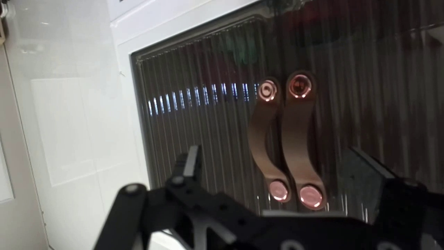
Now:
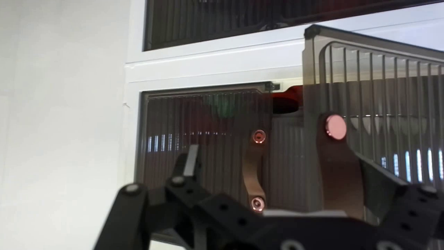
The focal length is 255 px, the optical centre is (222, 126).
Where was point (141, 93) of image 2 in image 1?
[130, 56]
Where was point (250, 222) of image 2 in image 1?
on the gripper
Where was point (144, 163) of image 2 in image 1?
[152, 139]
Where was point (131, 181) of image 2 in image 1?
[145, 160]
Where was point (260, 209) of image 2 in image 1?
[283, 198]
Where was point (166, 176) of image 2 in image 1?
[174, 153]
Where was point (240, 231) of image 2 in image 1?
on the gripper
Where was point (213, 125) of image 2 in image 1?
[210, 83]
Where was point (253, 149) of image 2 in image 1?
[261, 111]
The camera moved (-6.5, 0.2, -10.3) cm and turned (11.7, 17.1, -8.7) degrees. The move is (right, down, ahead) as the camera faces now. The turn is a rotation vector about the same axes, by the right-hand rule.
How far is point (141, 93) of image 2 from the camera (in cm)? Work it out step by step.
Same point in image 1: (130, 56)
Lens distortion: small
Without the rotation = (130, 56) rotated by (-11.7, -17.1, 8.7) degrees = (47, 82)
Shift in x = 47 - 141 = -94 px
Pixels from centre = 47 - 222 = -175 px
Depth = (focal length * move right - pixels from centre * move ahead) / shift = (255 * (-6.5) - (-175) * (-10.3)) / (-94) = (-1657.5 - 1802.5) / (-94) = -3460 / (-94) = 36.8 cm
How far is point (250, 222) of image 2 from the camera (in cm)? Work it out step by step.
Same point in image 1: it moves with the camera, so can't triangulate
Depth by eye ≈ 8.4 cm
